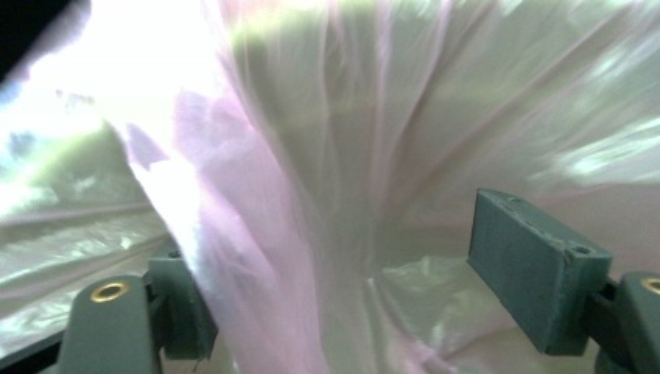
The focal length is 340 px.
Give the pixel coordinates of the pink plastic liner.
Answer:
(257, 234)

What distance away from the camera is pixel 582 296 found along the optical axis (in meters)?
0.07
